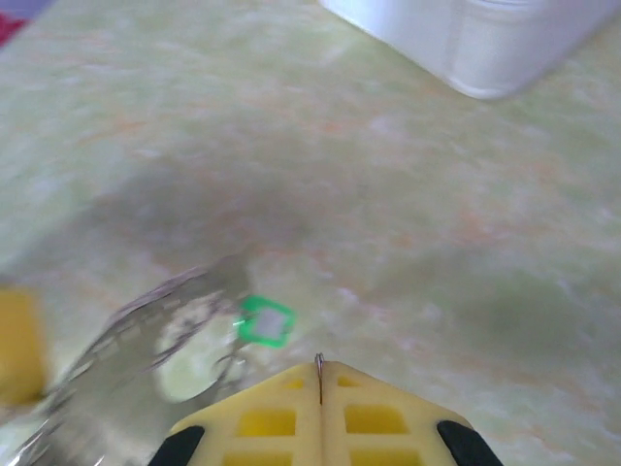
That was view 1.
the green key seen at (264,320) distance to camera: 27.6 cm
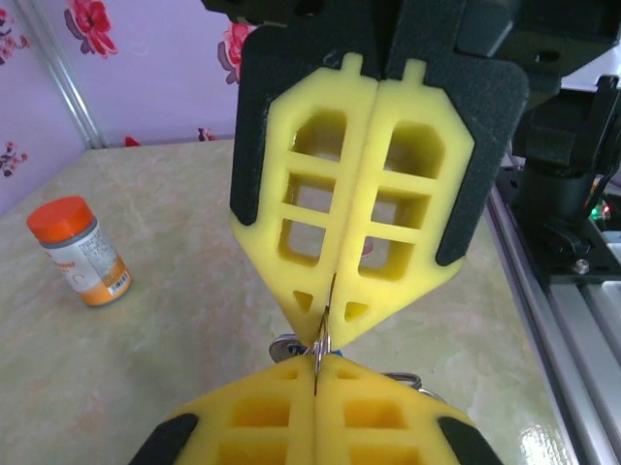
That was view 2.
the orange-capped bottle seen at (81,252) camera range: 35.9 cm
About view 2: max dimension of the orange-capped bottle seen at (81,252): 11.4 cm
